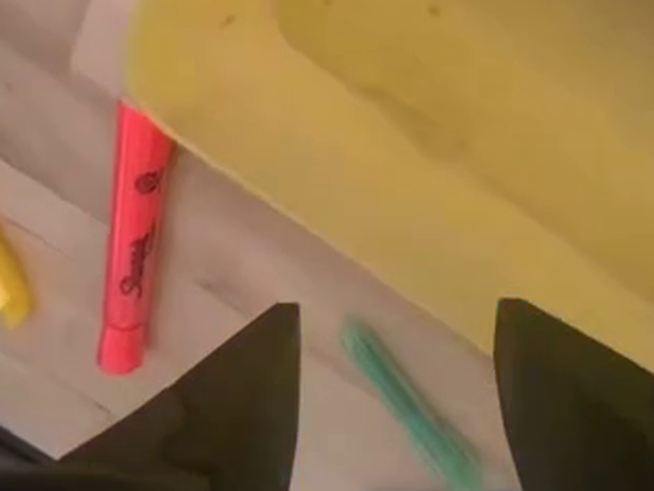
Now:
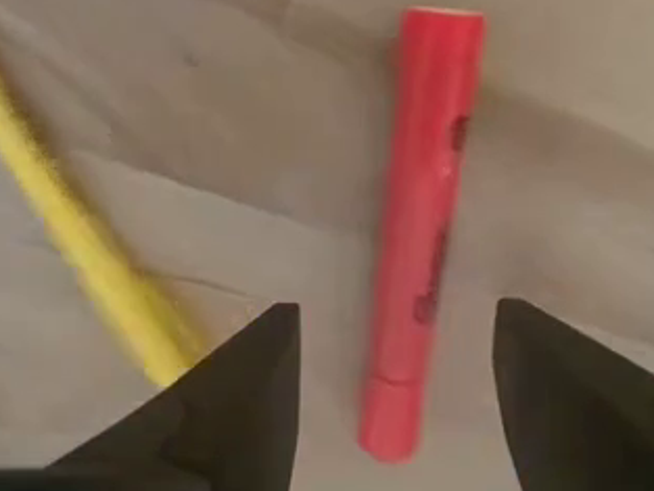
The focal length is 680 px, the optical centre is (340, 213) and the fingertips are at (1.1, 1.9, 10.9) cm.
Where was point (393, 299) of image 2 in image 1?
[113, 275]
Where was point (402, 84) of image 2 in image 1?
[118, 142]
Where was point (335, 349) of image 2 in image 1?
[98, 294]
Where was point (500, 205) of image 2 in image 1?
[207, 230]
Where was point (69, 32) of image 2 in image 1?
out of view
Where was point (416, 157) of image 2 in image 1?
[120, 191]
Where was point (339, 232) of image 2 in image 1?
[96, 220]
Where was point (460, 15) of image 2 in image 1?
[137, 112]
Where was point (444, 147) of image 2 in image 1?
[134, 190]
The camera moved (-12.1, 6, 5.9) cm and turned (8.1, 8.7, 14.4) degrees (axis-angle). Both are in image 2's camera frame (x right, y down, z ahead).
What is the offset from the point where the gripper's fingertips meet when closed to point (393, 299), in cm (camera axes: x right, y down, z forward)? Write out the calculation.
Match in image 1: (113, 275)
Lens distortion: small
With the camera's turn undone = (113, 275) rotated by (-8.1, -8.7, -14.4) degrees = (21, 455)
Shift in x = 21 - 393 = -372 px
Pixels from centre = 21 - 340 = -319 px
Depth = (focal length * move right - pixels from centre * move ahead) / shift = (680 * (-12.1) - (-319) * 5.9) / (-372) = (-8228 - (-1882.1)) / (-372) = -6345.9 / (-372) = 17.1 cm
Right of the camera = (x - centre x) * depth / focal length = (393 - 340) * 17.1 / 680 = 1.3 cm
Down from the camera = (y - centre y) * depth / focal length = (299 - 213) * 17.1 / 680 = 2.2 cm
From the fingertips = (right, down, depth) - fingertips = (1.3, 2.2, 17.1) - (1.1, 1.9, 10.9) = (0.2, 0.3, 6.2) cm
If I closed now, would that point be between the fingertips? no
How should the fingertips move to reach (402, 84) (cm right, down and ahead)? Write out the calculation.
Match in image 1: (118, 142)
Lens distortion: small
With the camera's turn undone = (118, 142) rotated by (-8.1, -8.7, -14.4) degrees = (-2, 311)
Shift in x = -2 - 402 = -404 px
Pixels from centre = -2 - 340 = -342 px
Depth = (focal length * move right - pixels from centre * move ahead) / shift = (680 * (-12.1) - (-342) * 5.9) / (-404) = (-8228 - (-2017.8)) / (-404) = -6210.2 / (-404) = 15.4 cm
Right of the camera = (x - centre x) * depth / focal length = (402 - 340) * 15.4 / 680 = 1.4 cm
Down from the camera = (y - centre y) * depth / focal length = (84 - 213) * 15.4 / 680 = -2.9 cm
From the fingertips = (right, down, depth) - fingertips = (1.4, -2.9, 15.4) - (1.1, 1.9, 10.9) = (0.3, -4.8, 4.5) cm
If I closed now, would that point be between the fingertips? no
